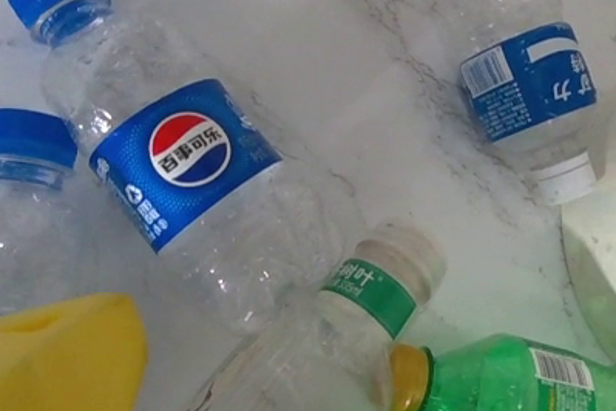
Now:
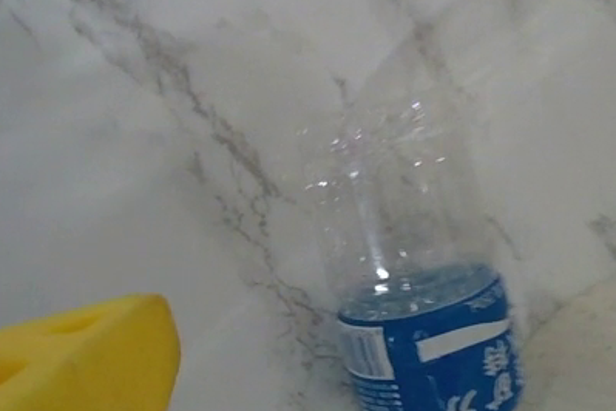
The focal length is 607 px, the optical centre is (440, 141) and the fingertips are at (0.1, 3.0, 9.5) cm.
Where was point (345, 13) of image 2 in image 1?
out of view
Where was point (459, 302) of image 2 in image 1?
[548, 24]
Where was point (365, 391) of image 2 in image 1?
[492, 100]
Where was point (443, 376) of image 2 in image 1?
[547, 70]
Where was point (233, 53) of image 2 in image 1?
out of view
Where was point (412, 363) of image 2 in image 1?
[525, 64]
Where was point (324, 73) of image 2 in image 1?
out of view
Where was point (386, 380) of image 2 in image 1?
[508, 82]
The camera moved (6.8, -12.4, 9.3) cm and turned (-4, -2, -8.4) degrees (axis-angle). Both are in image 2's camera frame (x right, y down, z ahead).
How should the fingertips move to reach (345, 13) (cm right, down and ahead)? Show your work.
Same point in image 1: out of view, so can't triangulate
Depth by eye ≈ 25.8 cm
Right of the camera = (x - centre x) · depth / focal length = (345 - 440) · 25.8 / 607 = -4.0 cm
Down from the camera = (y - centre y) · depth / focal length = (13 - 141) · 25.8 / 607 = -5.4 cm
From the fingertips = (right, down, depth) - fingertips = (-4.0, -5.4, 25.8) - (0.1, 3.0, 9.5) = (-4.1, -8.4, 16.3) cm
Between the fingers? no
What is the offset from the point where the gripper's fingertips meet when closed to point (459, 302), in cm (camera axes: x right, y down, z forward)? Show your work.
Same point in image 1: (548, 24)
Lens distortion: small
With the camera's turn undone = (548, 24) rotated by (4, 2, 8.4) degrees = (591, -2)
Parallax in y = -2 - 302 = -304 px
Pixels from centre = -2 - 141 = -143 px
Depth = (focal length · move down - pixels from centre · move ahead) / parallax = (607 · (-12.4) - (-143) · 9.3) / (-304) = (-7526.8 - (-1329.9)) / (-304) = -6196.9 / (-304) = 20.4 cm
Right of the camera = (x - centre x) · depth / focal length = (459 - 440) · 20.4 / 607 = 0.6 cm
Down from the camera = (y - centre y) · depth / focal length = (302 - 141) · 20.4 / 607 = 5.4 cm
From the fingertips = (right, down, depth) - fingertips = (0.6, 5.4, 20.4) - (0.1, 3.0, 9.5) = (0.5, 2.4, 10.9) cm
Between the fingers? no
